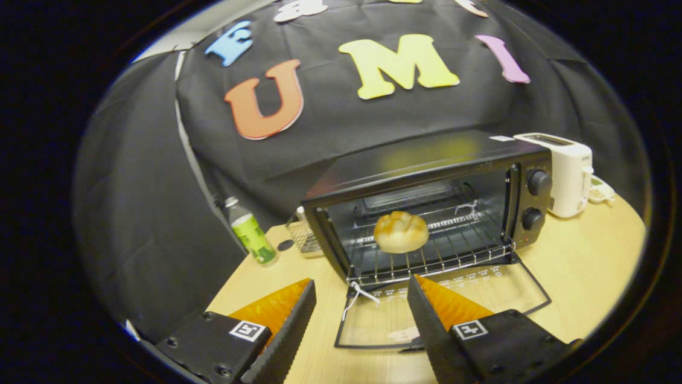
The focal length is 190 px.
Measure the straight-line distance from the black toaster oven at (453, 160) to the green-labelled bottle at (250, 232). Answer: About 17.1 inches
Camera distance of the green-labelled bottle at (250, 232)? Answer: About 16.3 inches
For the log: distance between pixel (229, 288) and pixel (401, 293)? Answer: About 17.2 inches
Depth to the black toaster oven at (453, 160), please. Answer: About 7.6 inches
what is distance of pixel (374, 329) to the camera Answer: About 7.6 inches
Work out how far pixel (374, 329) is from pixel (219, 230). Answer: About 29.7 inches
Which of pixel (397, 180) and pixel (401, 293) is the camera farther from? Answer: Pixel (401, 293)
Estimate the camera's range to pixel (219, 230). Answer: About 27.3 inches
